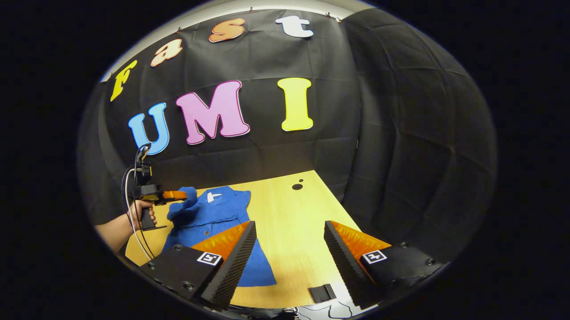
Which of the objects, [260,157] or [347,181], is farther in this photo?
[347,181]

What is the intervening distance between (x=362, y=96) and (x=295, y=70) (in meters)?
0.427

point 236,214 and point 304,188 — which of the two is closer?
point 236,214

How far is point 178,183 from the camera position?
74.5cm

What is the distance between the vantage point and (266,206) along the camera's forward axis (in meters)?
0.603

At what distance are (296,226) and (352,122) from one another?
713 mm

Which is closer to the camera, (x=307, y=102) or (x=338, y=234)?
(x=338, y=234)

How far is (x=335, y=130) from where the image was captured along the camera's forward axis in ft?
2.502

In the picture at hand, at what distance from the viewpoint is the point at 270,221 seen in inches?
20.24

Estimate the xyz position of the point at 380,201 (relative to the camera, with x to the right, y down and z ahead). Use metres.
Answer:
(0.591, 0.264, 0.713)

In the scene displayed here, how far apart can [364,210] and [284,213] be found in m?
0.645

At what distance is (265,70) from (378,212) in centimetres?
113.6

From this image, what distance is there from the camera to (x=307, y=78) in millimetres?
601

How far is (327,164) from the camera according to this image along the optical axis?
2.846ft

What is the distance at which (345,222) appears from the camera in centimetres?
43.9

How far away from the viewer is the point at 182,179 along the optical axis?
2.417 ft

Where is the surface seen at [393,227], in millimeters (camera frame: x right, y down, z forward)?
(661, 447, 596)
